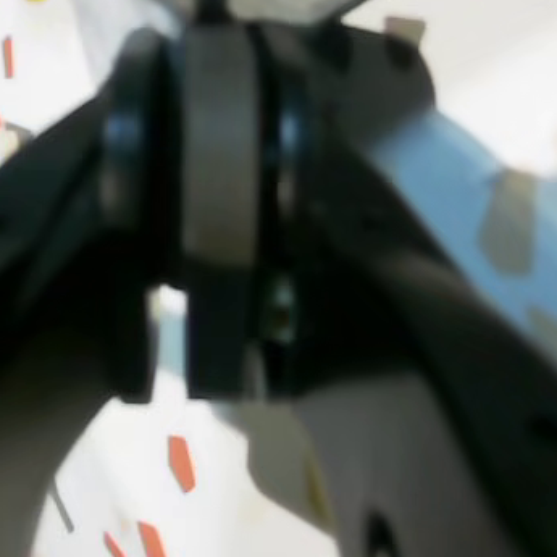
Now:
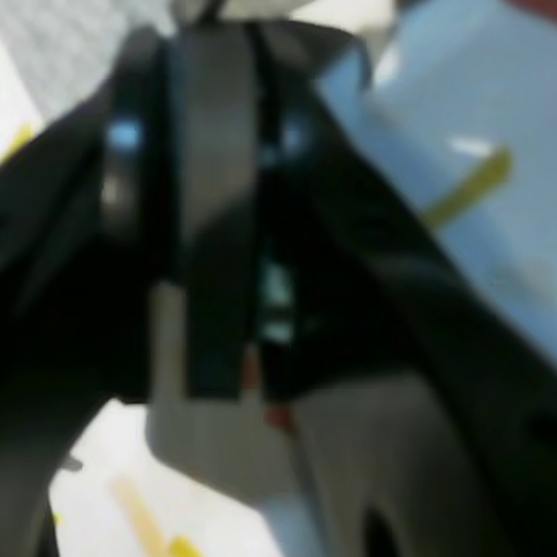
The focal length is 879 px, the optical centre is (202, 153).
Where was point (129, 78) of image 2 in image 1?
on the gripper
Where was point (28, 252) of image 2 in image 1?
on the gripper
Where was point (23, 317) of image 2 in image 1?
on the gripper
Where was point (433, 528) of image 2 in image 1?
on the gripper
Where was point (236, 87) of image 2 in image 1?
on the gripper
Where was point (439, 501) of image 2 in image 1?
on the gripper
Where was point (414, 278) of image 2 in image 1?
on the gripper
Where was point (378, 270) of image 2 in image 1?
on the gripper
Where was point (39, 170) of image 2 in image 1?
on the gripper
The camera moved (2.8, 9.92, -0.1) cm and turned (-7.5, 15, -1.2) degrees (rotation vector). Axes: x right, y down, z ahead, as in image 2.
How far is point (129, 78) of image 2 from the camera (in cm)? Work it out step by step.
Same point in image 1: it moves with the camera, so can't triangulate
Estimated depth: about 9.6 cm
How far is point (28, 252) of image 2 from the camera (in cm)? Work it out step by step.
Same point in image 1: it moves with the camera, so can't triangulate
Estimated depth: about 8.3 cm
